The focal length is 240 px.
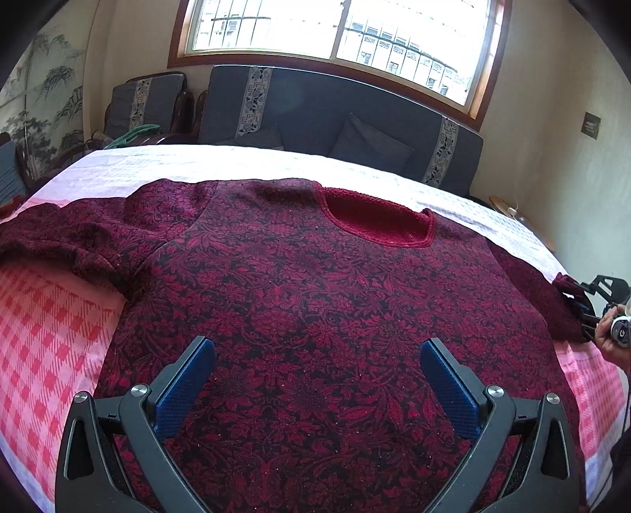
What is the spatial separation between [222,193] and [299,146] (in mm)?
990

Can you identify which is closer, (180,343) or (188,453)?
(188,453)

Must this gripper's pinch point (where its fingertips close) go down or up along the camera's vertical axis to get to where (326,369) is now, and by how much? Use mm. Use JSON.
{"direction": "down", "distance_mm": 22}

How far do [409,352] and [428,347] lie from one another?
0.053m

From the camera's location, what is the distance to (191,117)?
1.037 m

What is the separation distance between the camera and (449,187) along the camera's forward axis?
3.845 feet

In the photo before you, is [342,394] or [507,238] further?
[507,238]

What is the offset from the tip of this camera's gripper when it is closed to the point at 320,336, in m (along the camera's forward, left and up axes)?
(0.013, -0.003, -0.007)

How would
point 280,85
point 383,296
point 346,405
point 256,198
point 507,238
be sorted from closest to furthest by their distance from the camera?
1. point 346,405
2. point 383,296
3. point 256,198
4. point 507,238
5. point 280,85

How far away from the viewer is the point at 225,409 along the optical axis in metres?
0.096

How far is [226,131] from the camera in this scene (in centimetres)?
104.4

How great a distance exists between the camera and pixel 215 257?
0.169m

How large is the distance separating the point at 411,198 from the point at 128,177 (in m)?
0.480

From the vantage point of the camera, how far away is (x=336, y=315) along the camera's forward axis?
160 mm

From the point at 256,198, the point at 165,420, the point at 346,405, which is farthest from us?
the point at 256,198

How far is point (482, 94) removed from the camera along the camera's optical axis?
0.974 meters

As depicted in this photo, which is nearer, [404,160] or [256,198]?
[256,198]

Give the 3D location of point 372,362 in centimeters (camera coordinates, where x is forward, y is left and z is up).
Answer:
(13.5, -3.4, -5.7)

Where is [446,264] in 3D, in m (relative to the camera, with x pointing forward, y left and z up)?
(0.247, -0.147, 0.002)

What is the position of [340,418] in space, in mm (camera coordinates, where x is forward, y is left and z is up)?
(104, -12, -76)

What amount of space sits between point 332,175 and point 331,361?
33.4 centimetres

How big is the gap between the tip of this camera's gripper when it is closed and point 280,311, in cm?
3.0

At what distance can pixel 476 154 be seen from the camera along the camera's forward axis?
41.65 inches

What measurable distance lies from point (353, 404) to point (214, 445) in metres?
0.073

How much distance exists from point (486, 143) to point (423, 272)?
63.73 inches

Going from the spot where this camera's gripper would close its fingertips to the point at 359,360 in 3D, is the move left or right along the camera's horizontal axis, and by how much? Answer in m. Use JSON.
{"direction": "right", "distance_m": 0.026}

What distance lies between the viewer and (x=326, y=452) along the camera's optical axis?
0.089m
